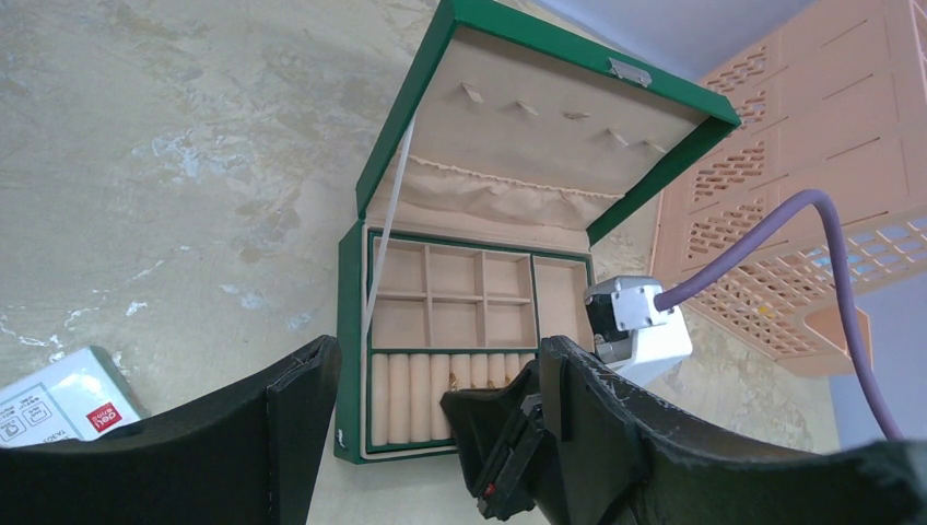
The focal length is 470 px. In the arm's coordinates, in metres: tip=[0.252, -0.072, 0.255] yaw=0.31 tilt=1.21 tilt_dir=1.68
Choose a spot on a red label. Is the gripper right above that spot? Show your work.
Red label: at (104, 416)
Going straight down, the gripper lands at: (306, 393)
Error right in the image ≈ -0.116 m
Error up in the image ≈ -0.018 m
Image right, in the arm's axes = (cos(yaw), sin(yaw)) = (cos(0.31), sin(0.31)) = (0.952, 0.305)
Image up, in the arm's axes = (-sin(yaw), cos(yaw)) = (-0.305, 0.952)
Move = error right × image right + error up × image up = -0.116 × (0.952, 0.305) + (-0.018) × (-0.305, 0.952) = (-0.105, -0.053) m
Target = tip + move = (0.252, -0.072) + (-0.105, -0.053) = (0.147, -0.125) m
Length of the move = √((-0.105)² + (-0.053)²) = 0.118 m
Lined up (within 0.02 m)? 0.118 ≥ 0.02, so no
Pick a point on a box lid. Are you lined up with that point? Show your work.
Box lid: at (561, 128)
Going straight down, the gripper lands at: (306, 393)
Error right in the image ≈ 0.124 m
Error up in the image ≈ 0.173 m
Image right, in the arm's axes = (cos(yaw), sin(yaw)) = (cos(0.31), sin(0.31)) = (0.952, 0.305)
Image up, in the arm's axes = (-sin(yaw), cos(yaw)) = (-0.305, 0.952)
Move = error right × image right + error up × image up = 0.124 × (0.952, 0.305) + 0.173 × (-0.305, 0.952) = (0.065, 0.203) m
Target = tip + move = (0.252, -0.072) + (0.065, 0.203) = (0.317, 0.131) m
Length of the move = √(0.065² + 0.203²) = 0.213 m
Lined up (within 0.02 m)? 0.213 ≥ 0.02, so no
